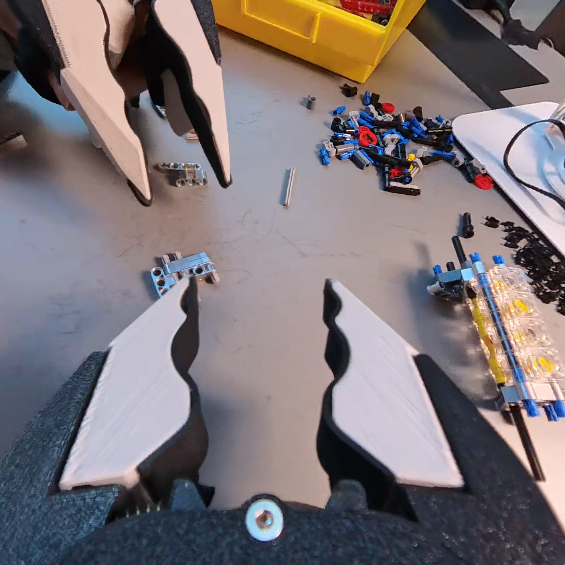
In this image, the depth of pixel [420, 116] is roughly 33 cm.
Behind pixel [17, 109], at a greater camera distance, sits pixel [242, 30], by 10 cm.
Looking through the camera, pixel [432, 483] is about 6 cm away.
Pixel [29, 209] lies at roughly 21 cm from the camera.
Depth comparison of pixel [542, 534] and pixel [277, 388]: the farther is pixel [277, 388].
